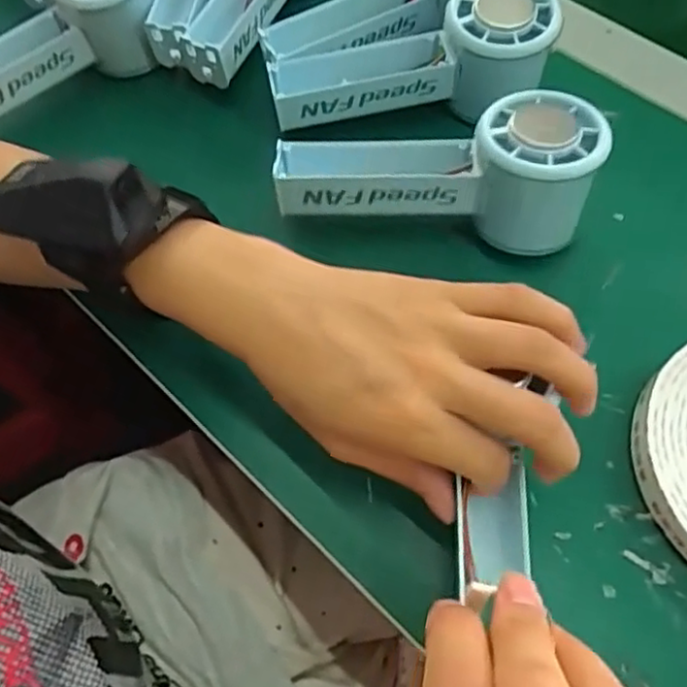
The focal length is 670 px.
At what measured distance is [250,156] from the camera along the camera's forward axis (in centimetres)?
38.5

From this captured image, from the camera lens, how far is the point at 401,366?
23.0 cm

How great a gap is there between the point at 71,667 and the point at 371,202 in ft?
0.757

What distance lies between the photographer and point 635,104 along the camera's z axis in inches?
14.57

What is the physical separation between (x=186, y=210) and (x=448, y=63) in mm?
159

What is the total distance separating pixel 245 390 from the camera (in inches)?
12.61

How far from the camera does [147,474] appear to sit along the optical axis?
445 mm

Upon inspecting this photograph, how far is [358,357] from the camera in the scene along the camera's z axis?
23.5 cm

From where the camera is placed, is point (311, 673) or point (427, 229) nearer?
point (427, 229)

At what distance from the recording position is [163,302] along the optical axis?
0.273m

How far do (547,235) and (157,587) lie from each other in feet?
1.037

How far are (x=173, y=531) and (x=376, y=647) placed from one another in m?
0.171

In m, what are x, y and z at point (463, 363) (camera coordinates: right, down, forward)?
(0.041, 0.007, 0.233)

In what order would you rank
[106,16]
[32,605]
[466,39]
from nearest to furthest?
[32,605], [466,39], [106,16]

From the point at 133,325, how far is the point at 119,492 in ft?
0.519

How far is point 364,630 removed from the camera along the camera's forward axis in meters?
0.485

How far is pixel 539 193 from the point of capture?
0.292 metres

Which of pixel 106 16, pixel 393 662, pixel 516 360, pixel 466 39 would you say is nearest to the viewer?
pixel 516 360

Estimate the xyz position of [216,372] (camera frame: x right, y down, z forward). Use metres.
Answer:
(-0.061, 0.013, 0.324)

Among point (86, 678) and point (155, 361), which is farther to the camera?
point (155, 361)

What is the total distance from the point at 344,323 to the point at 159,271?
83mm

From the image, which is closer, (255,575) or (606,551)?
(606,551)

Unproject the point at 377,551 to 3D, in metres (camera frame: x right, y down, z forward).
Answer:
(0.014, 0.087, 0.289)
